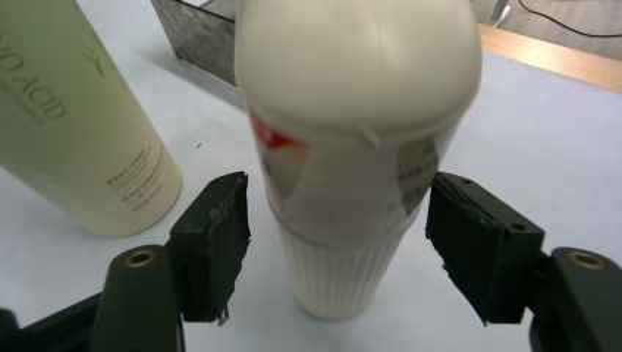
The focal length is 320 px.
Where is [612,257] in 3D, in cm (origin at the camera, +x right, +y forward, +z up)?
(20.0, 21.0, -5.4)

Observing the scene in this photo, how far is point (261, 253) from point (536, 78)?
1.030 feet

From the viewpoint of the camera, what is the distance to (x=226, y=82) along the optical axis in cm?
32.4

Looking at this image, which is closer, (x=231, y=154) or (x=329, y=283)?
(x=329, y=283)

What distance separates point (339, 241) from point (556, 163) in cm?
24.0

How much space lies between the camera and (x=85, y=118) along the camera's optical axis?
157 millimetres

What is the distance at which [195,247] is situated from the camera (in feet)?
0.226

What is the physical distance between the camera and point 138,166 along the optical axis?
198mm

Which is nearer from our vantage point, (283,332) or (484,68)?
(283,332)

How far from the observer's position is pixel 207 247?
0.069m

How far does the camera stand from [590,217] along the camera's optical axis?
0.226 metres

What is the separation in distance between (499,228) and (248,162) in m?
0.220

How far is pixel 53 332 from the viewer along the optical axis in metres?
0.061

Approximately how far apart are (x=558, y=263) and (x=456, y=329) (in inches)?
5.99

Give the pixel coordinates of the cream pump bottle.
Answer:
[352, 147]

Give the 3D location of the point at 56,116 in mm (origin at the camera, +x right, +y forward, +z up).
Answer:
(-117, 146, 27)

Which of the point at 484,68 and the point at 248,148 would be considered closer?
the point at 248,148

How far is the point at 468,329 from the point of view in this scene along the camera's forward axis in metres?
0.188
